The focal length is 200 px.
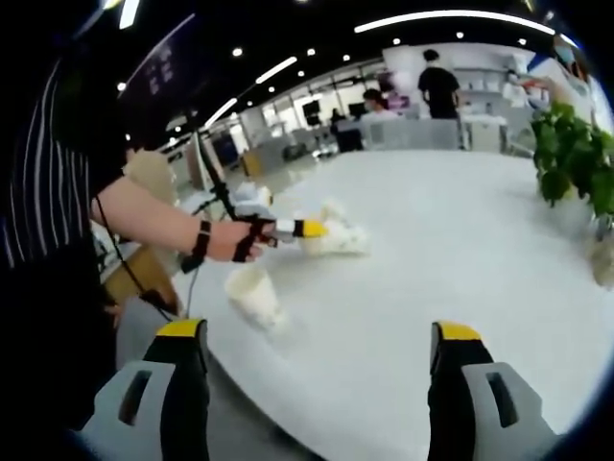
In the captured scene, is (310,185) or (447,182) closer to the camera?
(447,182)

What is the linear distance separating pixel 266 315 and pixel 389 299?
7.76 inches

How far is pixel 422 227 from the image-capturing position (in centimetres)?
42.1

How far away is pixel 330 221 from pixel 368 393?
34.1 cm

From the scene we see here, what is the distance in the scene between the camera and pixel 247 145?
5150 millimetres

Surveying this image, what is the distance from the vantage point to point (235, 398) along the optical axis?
0.211m

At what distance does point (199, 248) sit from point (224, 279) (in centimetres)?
18.8

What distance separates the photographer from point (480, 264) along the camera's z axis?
0.279 metres

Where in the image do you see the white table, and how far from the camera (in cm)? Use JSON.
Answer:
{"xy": [460, 249], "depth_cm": 32.6}

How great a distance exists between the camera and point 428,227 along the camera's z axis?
1.358ft

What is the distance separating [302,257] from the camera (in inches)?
18.17

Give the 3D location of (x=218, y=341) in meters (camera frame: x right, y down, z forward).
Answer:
(-0.187, 0.202, 0.311)

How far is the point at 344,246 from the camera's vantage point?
41.9cm

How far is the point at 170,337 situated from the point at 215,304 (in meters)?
0.386

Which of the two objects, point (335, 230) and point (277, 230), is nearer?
point (277, 230)

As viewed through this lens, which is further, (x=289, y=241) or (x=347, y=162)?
(x=347, y=162)

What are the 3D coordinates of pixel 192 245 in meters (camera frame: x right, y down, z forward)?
(-0.219, 0.020, 0.307)

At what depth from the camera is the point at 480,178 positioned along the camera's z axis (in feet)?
1.724
